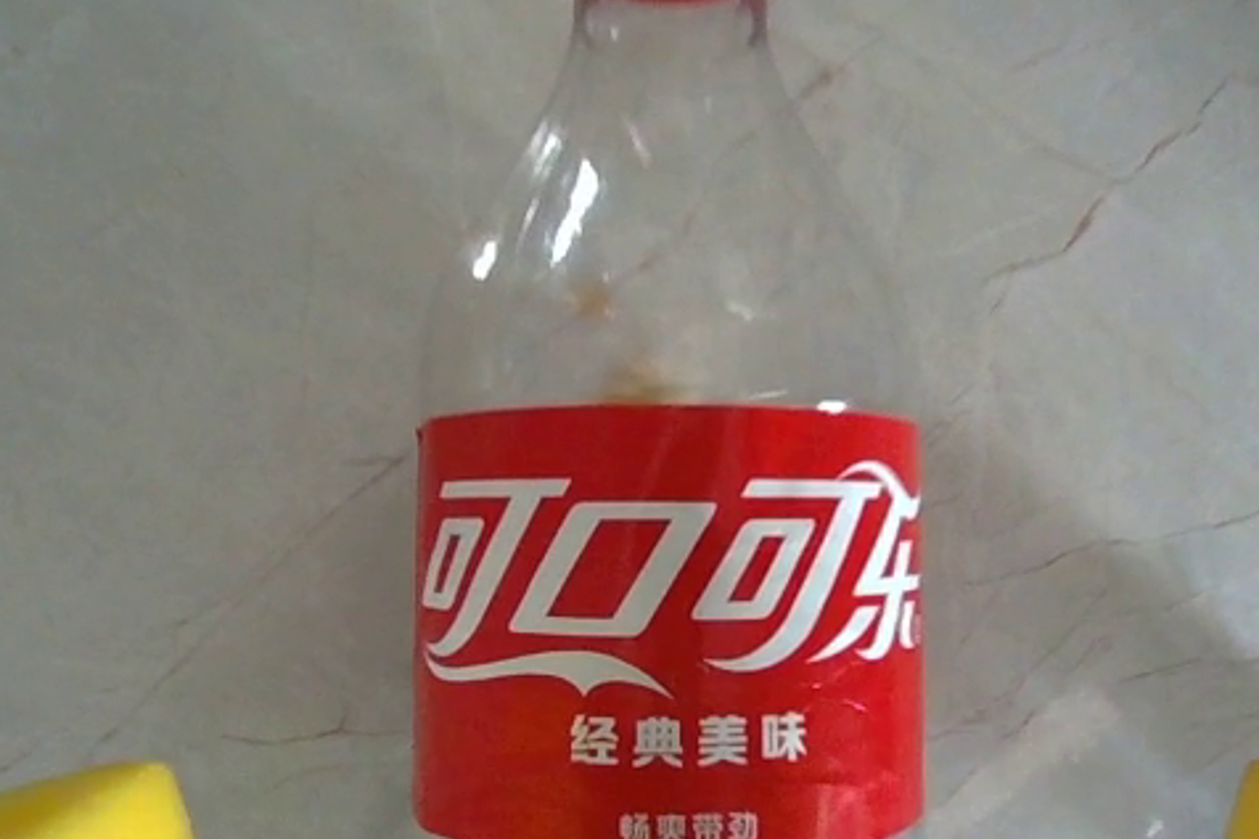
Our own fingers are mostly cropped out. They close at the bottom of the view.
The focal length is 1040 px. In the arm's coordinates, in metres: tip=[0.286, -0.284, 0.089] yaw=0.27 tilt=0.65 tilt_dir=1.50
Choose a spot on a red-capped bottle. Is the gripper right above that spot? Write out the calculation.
Red-capped bottle: at (670, 631)
Spot straight below the gripper: (691, 803)
Gap right in the picture ≈ -0.003 m
Gap up in the picture ≈ 0.016 m
Picture right, in the arm's axes = (cos(yaw), sin(yaw)) = (cos(0.27), sin(0.27)) = (0.964, 0.267)
Picture up, in the arm's axes = (-sin(yaw), cos(yaw)) = (-0.267, 0.964)
Move = gap right × picture right + gap up × picture up = -0.003 × (0.964, 0.267) + 0.016 × (-0.267, 0.964) = (-0.007, 0.015) m
New position = tip + move = (0.286, -0.284) + (-0.007, 0.015) = (0.279, -0.269) m
Length of the move = √((-0.007)² + 0.015²) = 0.017 m
Lined up (within 0.02 m)? 0.017 < 0.02, so yes
